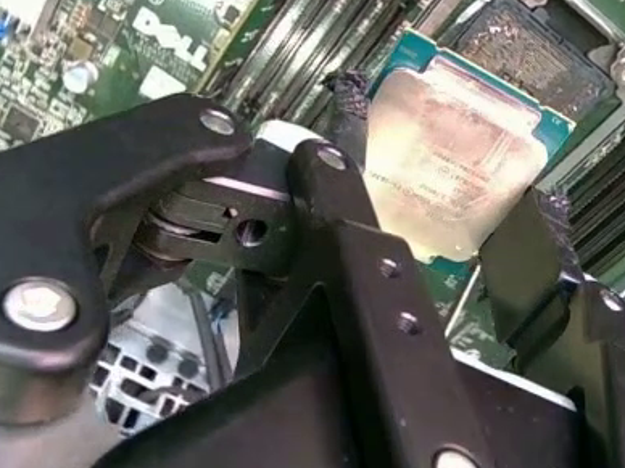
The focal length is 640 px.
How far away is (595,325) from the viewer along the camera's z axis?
10.7 cm

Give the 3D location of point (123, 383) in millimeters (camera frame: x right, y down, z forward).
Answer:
(-87, 70, 311)

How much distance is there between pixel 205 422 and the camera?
6.4cm

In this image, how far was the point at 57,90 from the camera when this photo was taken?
23.4 cm

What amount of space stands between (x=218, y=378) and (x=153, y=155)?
0.549 feet

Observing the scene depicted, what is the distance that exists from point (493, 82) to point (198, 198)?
0.072 metres

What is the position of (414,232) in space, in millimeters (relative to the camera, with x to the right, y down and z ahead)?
(25, 0, 153)

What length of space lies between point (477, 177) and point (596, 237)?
117mm

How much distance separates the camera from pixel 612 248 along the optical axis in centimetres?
23.7

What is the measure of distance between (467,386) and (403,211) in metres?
0.071

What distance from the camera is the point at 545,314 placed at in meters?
0.123

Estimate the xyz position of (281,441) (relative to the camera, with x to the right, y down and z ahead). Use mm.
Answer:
(-3, 21, 65)

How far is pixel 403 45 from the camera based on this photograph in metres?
0.133

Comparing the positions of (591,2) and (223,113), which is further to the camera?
(591,2)

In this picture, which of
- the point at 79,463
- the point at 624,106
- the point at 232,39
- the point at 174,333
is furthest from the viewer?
the point at 174,333

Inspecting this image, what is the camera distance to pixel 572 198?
228 millimetres

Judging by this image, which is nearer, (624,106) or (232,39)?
(232,39)

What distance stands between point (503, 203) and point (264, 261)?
0.065 meters

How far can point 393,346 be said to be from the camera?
0.073 metres

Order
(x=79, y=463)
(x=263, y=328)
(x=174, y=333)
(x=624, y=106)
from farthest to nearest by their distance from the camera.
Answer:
(x=174, y=333) → (x=624, y=106) → (x=263, y=328) → (x=79, y=463)

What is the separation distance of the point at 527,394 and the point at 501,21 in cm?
14.1

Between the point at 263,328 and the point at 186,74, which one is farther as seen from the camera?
the point at 186,74

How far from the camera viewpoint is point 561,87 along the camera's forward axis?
7.97 inches
